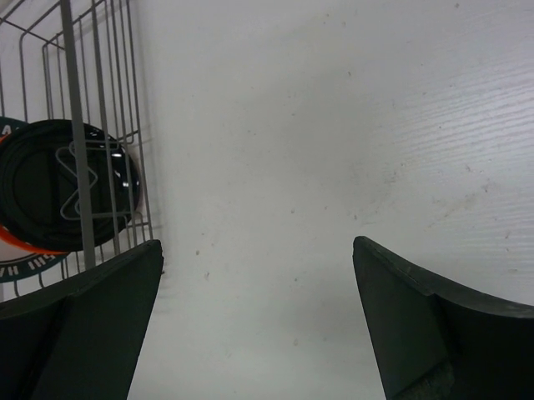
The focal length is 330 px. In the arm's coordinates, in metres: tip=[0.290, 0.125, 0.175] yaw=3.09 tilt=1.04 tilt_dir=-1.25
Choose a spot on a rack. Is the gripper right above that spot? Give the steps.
Rack: at (69, 68)
Spot straight below the gripper: (358, 233)
Gap right in the picture ~ -0.230 m
Gap up in the picture ~ 0.156 m
Picture right, in the arm's axes = (cos(yaw), sin(yaw)) = (cos(3.09), sin(3.09)) = (-0.999, 0.052)
Picture up, in the arm's axes = (-sin(yaw), cos(yaw)) = (-0.052, -0.999)
Move = gap right * picture right + gap up * picture up = -0.230 * (-0.999, 0.052) + 0.156 * (-0.052, -0.999) = (0.222, -0.168) m
Target = tip + move = (0.290, 0.125) + (0.222, -0.168) = (0.512, -0.043) m
Length of the move = sqrt(0.222**2 + (-0.168)**2) = 0.278 m
Lined up (within 0.02 m)? 0.278 >= 0.02, so no
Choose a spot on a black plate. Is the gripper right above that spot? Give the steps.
Black plate: at (37, 183)
Spot straight below the gripper: (358, 233)
Gap right in the picture ~ -0.303 m
Gap up in the picture ~ 0.053 m
Picture right, in the arm's axes = (cos(yaw), sin(yaw)) = (cos(3.09), sin(3.09)) = (-0.999, 0.052)
Picture up, in the arm's axes = (-sin(yaw), cos(yaw)) = (-0.052, -0.999)
Move = gap right * picture right + gap up * picture up = -0.303 * (-0.999, 0.052) + 0.053 * (-0.052, -0.999) = (0.300, -0.069) m
Target = tip + move = (0.290, 0.125) + (0.300, -0.069) = (0.590, 0.056) m
Length of the move = sqrt(0.300**2 + (-0.069)**2) = 0.308 m
Lined up (within 0.02 m)? 0.308 >= 0.02, so no
